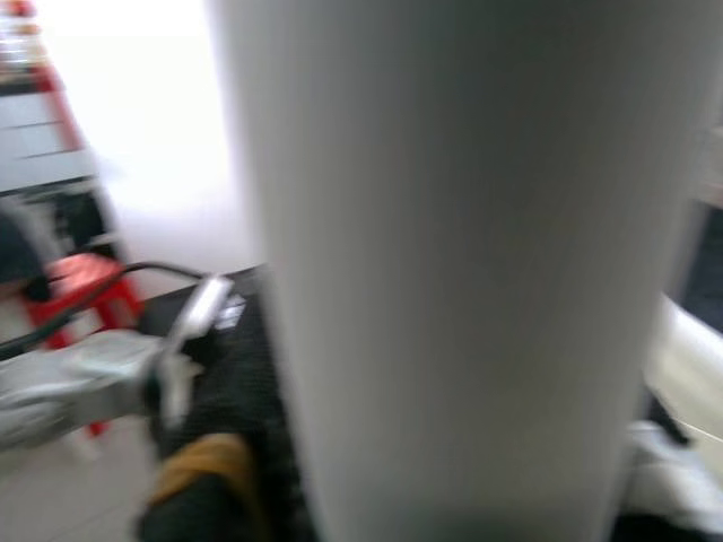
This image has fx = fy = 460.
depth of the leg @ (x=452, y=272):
52 millimeters
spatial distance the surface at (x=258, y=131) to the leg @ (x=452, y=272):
28 millimeters
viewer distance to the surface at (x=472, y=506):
65 millimeters
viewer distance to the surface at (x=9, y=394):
277 millimeters
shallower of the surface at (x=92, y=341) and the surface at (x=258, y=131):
the surface at (x=258, y=131)
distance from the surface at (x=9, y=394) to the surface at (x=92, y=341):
52 millimeters
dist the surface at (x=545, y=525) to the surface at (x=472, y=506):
13 millimeters
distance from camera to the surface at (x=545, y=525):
69 millimeters
